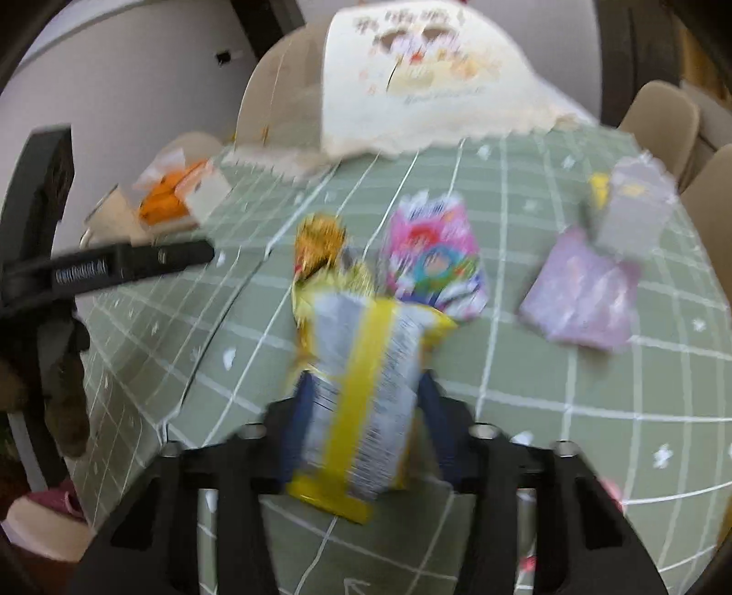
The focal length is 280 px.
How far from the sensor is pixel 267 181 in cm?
35.8

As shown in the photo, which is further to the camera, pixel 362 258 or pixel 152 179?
pixel 152 179

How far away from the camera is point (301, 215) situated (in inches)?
10.79

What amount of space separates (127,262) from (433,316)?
0.145 meters

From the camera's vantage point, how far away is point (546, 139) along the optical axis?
0.260 m

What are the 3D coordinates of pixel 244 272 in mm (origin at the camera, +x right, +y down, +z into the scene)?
(-115, -33, 247)

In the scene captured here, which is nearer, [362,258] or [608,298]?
[608,298]

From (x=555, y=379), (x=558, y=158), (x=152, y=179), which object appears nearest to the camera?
(x=555, y=379)

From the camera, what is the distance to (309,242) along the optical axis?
192 mm

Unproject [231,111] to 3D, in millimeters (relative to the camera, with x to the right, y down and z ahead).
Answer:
(-1394, -2016, 2155)

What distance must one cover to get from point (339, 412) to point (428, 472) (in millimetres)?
55

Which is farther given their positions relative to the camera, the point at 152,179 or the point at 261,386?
the point at 152,179

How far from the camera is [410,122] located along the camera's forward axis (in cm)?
29.2

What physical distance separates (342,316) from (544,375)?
4.37 inches

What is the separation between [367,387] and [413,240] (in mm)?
116

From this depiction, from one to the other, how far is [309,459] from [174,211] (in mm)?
393

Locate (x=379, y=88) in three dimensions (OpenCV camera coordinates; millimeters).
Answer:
(15, -270, 273)

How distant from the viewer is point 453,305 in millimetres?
158

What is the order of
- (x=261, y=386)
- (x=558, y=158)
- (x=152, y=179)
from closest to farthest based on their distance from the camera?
(x=261, y=386)
(x=558, y=158)
(x=152, y=179)

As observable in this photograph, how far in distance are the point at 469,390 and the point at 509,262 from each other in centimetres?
9.4

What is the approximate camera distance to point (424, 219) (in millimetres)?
200

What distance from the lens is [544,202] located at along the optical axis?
199 mm

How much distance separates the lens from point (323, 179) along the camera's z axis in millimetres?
308
